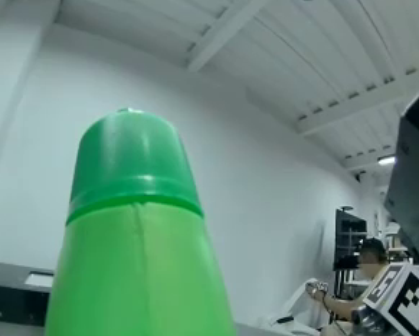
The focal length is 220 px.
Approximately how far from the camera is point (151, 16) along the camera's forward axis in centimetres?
163.5

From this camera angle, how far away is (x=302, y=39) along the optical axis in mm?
1923

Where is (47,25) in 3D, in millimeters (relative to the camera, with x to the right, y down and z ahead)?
(-1059, -1117, 1190)

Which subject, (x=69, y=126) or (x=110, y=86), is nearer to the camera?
(x=69, y=126)

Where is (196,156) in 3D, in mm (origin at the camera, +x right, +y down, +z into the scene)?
(-101, -94, 1796)

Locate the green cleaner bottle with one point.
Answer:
(140, 307)

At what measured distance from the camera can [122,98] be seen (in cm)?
152.0

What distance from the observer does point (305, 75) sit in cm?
233.0

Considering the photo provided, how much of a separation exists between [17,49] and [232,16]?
149.6cm

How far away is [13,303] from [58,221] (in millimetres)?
625

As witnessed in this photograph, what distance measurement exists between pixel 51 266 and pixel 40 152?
0.71 m

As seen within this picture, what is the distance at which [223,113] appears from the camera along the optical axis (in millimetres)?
2149

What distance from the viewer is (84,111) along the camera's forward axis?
4.294ft

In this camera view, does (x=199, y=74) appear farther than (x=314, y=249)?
No

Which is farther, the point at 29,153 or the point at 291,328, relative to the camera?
the point at 291,328

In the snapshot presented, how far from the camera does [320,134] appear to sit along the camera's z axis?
334.8 centimetres

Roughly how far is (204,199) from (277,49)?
1.54m

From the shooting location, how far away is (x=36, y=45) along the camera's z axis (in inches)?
43.71
